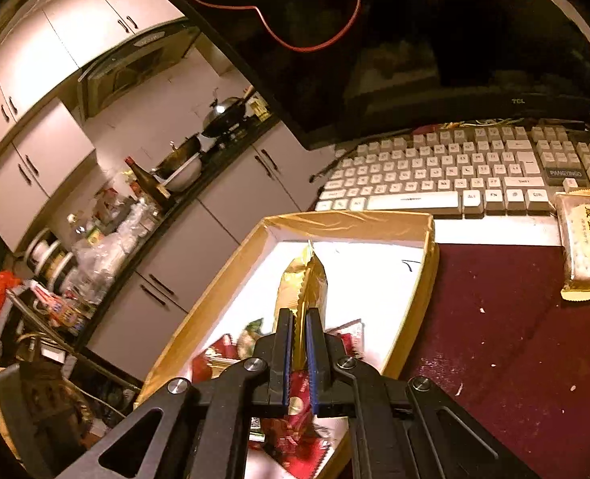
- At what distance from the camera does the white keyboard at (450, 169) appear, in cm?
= 22.0
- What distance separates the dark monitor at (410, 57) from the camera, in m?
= 0.208
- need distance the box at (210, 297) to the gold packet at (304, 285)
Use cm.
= 20.1
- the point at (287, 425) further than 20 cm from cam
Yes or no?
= No.
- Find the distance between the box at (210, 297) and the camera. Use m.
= 0.286
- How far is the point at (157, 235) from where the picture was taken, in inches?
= 32.5
